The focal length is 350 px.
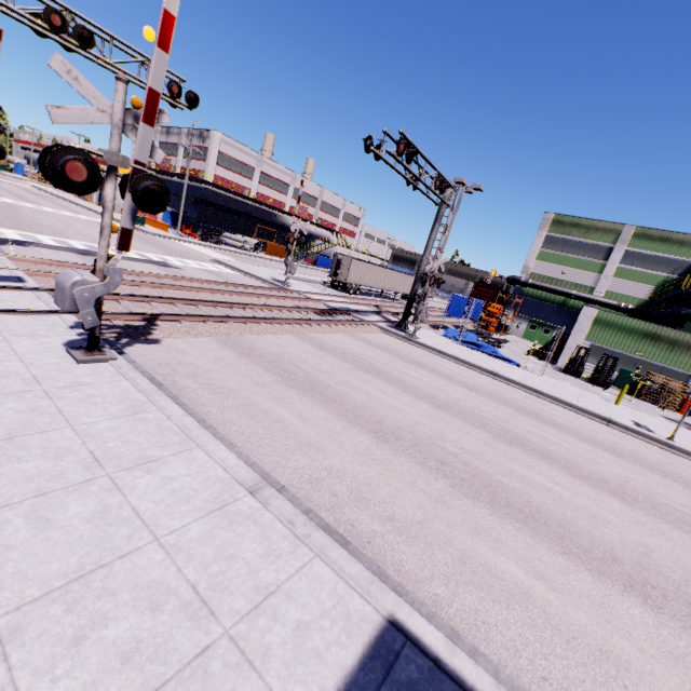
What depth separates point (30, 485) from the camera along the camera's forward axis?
390 centimetres

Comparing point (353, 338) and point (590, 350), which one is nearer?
point (353, 338)

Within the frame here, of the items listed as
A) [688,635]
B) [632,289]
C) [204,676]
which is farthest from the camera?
[632,289]

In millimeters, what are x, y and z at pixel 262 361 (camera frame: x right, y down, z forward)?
(-2508, 475, 10492)

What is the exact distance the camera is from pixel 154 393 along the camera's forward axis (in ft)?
21.1

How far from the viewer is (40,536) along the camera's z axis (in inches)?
134

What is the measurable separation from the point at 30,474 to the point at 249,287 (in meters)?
18.2

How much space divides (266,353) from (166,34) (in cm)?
774

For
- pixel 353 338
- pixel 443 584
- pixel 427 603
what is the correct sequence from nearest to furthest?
1. pixel 427 603
2. pixel 443 584
3. pixel 353 338

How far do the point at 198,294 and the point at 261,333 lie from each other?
503 centimetres

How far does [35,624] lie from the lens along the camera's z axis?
2734mm

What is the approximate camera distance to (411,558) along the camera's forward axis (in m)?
4.80

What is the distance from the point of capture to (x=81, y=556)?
333 centimetres

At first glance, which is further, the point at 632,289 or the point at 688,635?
the point at 632,289

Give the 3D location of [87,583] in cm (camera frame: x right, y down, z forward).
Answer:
(-232, 215, 312)

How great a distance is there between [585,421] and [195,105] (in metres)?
22.2

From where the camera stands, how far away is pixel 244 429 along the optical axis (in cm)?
670

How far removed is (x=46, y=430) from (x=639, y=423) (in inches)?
820

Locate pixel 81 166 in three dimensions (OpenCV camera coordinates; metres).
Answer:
(-4.38, -2.96, 5.73)

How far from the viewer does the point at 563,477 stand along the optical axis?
8.66m

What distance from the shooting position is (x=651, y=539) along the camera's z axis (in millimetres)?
7078

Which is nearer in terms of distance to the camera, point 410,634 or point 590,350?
point 410,634

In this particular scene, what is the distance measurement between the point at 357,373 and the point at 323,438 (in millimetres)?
5007
